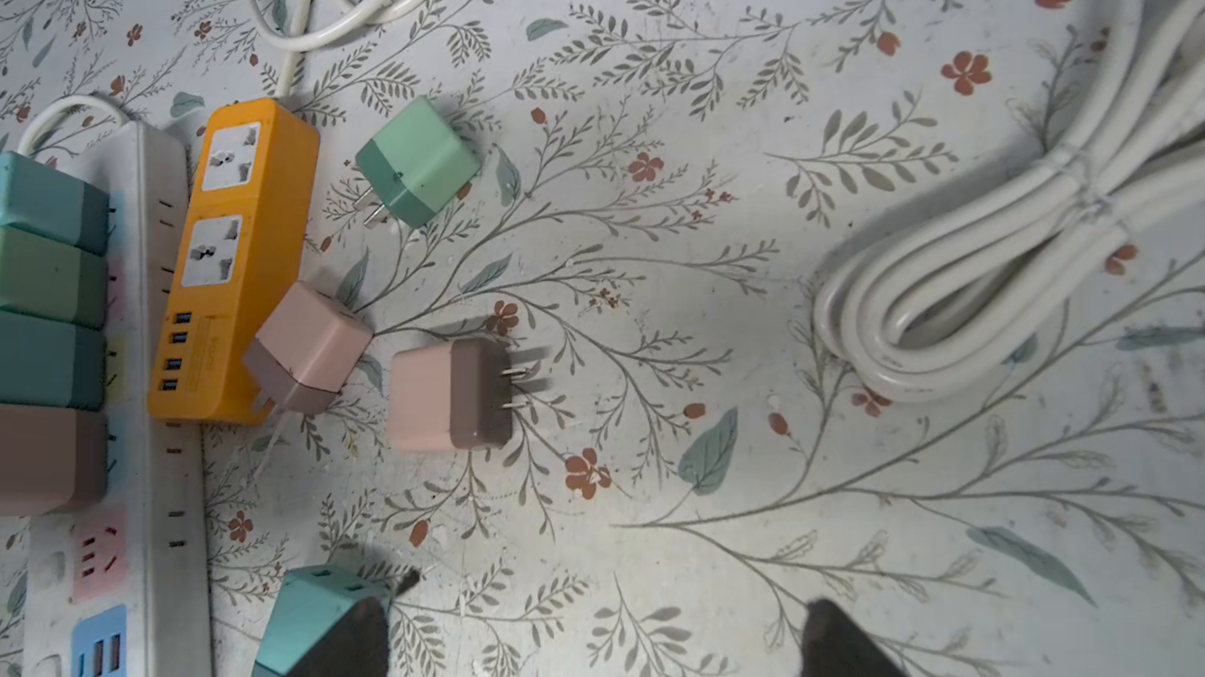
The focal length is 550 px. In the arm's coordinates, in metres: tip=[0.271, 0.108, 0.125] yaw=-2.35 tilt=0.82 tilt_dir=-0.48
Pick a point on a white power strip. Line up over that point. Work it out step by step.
White power strip: at (116, 659)
Going straight down, the gripper lands at: (698, 569)
Offset right in the image ≈ -0.248 m
Offset up in the image ≈ -0.040 m
Image right, in the arm's axes = (cos(yaw), sin(yaw)) = (cos(-2.35), sin(-2.35)) = (-0.703, -0.711)
Image up, in the arm's axes = (-sin(yaw), cos(yaw)) = (0.711, -0.703)
Move = offset right * image right + offset up * image up = -0.248 * (-0.703, -0.711) + (-0.040) * (0.711, -0.703) = (0.146, 0.204) m
New position = tip + move = (0.271, 0.108) + (0.146, 0.204) = (0.417, 0.312) m
Length of the move = sqrt(0.146^2 + 0.204^2) = 0.251 m
Lined up before moving (within 0.02 m)? 0.251 >= 0.02, so no
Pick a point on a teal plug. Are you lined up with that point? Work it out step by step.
Teal plug: at (29, 360)
Going straight down, the gripper lands at: (698, 569)
Offset right in the image ≈ -0.294 m
Offset up in the image ≈ 0.078 m
Image right, in the arm's axes = (cos(yaw), sin(yaw)) = (cos(-2.35), sin(-2.35)) = (-0.703, -0.711)
Image up, in the arm's axes = (-sin(yaw), cos(yaw)) = (0.711, -0.703)
Move = offset right * image right + offset up * image up = -0.294 * (-0.703, -0.711) + 0.078 * (0.711, -0.703) = (0.262, 0.154) m
New position = tip + move = (0.271, 0.108) + (0.262, 0.154) = (0.533, 0.262) m
Length of the move = sqrt(0.262^2 + 0.154^2) = 0.304 m
Lined up (within 0.02 m)? 0.304 >= 0.02, so no
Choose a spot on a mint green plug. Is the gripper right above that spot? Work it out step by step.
Mint green plug: at (34, 276)
Going straight down, the gripper lands at: (698, 569)
Offset right in the image ≈ -0.308 m
Offset up in the image ≈ 0.118 m
Image right, in the arm's axes = (cos(yaw), sin(yaw)) = (cos(-2.35), sin(-2.35)) = (-0.703, -0.711)
Image up, in the arm's axes = (-sin(yaw), cos(yaw)) = (0.711, -0.703)
Move = offset right * image right + offset up * image up = -0.308 * (-0.703, -0.711) + 0.118 * (0.711, -0.703) = (0.300, 0.136) m
New position = tip + move = (0.271, 0.108) + (0.300, 0.136) = (0.571, 0.244) m
Length of the move = sqrt(0.300^2 + 0.136^2) = 0.329 m
Lined up (within 0.02 m)? 0.329 >= 0.02, so no
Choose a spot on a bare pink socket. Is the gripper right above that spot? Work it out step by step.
Bare pink socket: at (311, 334)
Going straight down, the gripper lands at: (698, 569)
Offset right in the image ≈ -0.168 m
Offset up in the image ≈ 0.090 m
Image right, in the arm's axes = (cos(yaw), sin(yaw)) = (cos(-2.35), sin(-2.35)) = (-0.703, -0.711)
Image up, in the arm's axes = (-sin(yaw), cos(yaw)) = (0.711, -0.703)
Move = offset right * image right + offset up * image up = -0.168 * (-0.703, -0.711) + 0.090 * (0.711, -0.703) = (0.182, 0.056) m
New position = tip + move = (0.271, 0.108) + (0.182, 0.056) = (0.453, 0.164) m
Length of the move = sqrt(0.182^2 + 0.056^2) = 0.190 m
Lined up (within 0.02 m)? 0.190 >= 0.02, so no
